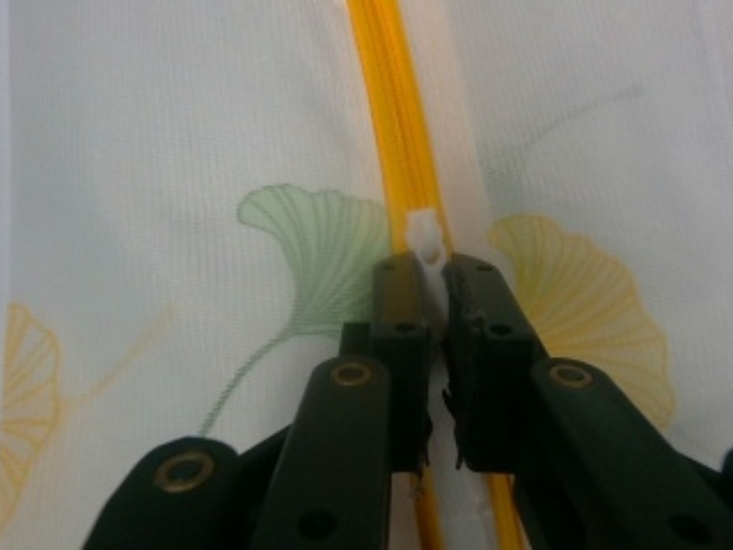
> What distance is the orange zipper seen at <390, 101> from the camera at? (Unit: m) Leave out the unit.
0.114
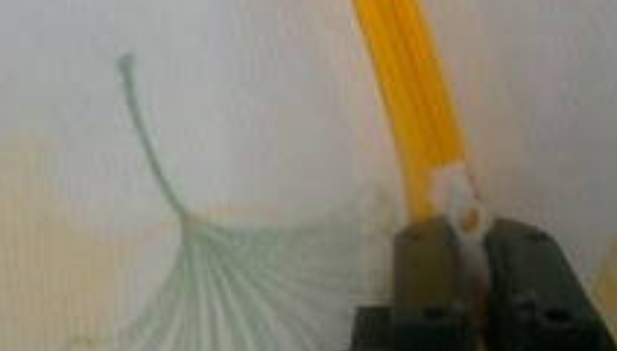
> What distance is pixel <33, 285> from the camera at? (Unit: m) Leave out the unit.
0.128
